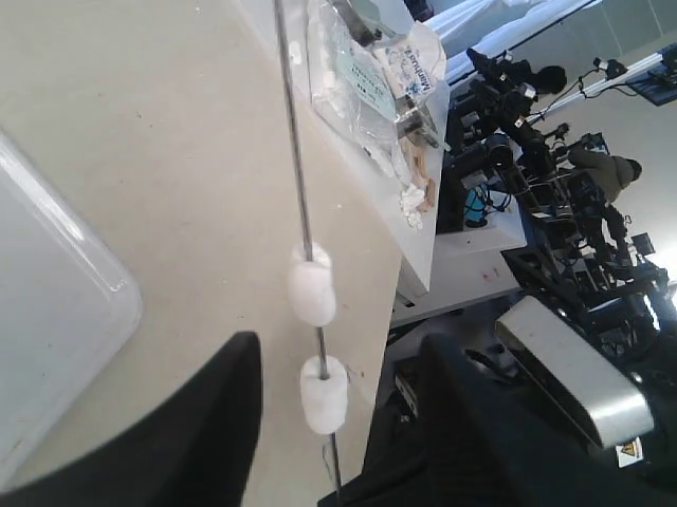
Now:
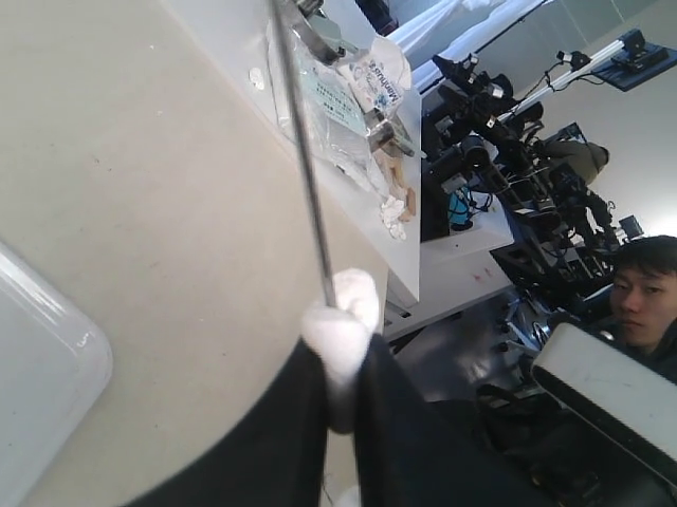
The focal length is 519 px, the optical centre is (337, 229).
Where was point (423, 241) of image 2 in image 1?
[438, 233]
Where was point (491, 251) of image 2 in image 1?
[502, 252]
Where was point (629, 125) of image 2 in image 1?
[655, 141]
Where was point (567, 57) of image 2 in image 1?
[603, 65]
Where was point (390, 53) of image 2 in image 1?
[427, 41]
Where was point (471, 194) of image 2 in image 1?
[489, 193]
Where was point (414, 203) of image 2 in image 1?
[433, 194]
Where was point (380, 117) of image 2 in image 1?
[410, 105]
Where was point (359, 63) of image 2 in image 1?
[395, 48]
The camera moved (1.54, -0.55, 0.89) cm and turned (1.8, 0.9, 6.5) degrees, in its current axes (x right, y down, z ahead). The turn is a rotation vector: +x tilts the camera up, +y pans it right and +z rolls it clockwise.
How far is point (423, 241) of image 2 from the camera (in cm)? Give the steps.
Same point in image 1: (438, 233)
Lens distortion: small
With the camera's turn undone = (438, 233) rotated by (-1.8, -0.9, -6.5) degrees = (430, 238)
Shift in x = 430 - 423 = 7 px, too small to triangulate
Depth ≈ 167.6 cm
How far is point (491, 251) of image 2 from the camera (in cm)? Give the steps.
Same point in image 1: (502, 252)
Lens distortion: small
With the camera's turn undone = (502, 252) rotated by (-1.8, -0.9, -6.5) degrees = (496, 250)
Shift in x = 496 - 491 = 5 px, too small to triangulate
Depth ≈ 160.0 cm
